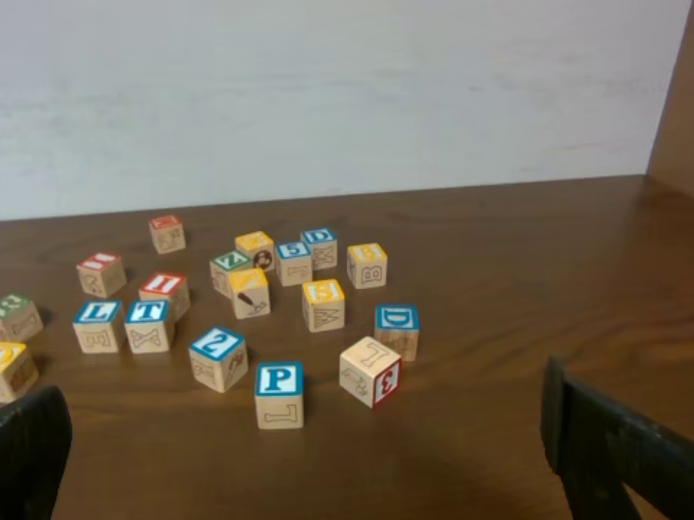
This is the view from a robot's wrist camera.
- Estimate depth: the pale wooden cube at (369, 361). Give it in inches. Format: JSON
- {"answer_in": 12.2}
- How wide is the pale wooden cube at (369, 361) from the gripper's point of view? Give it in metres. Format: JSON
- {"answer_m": 0.042}
